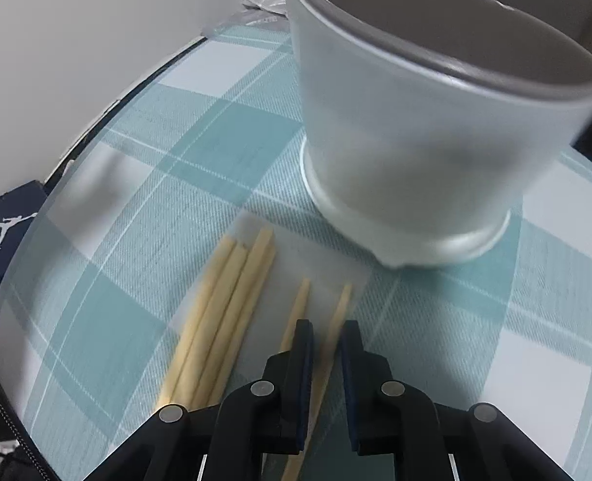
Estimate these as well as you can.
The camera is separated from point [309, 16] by 6 centimeters.
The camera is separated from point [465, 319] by 12 centimeters.
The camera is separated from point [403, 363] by 11 centimeters.
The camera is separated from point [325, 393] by 11 centimeters.
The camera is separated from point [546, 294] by 12 centimeters.
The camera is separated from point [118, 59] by 69 centimeters.
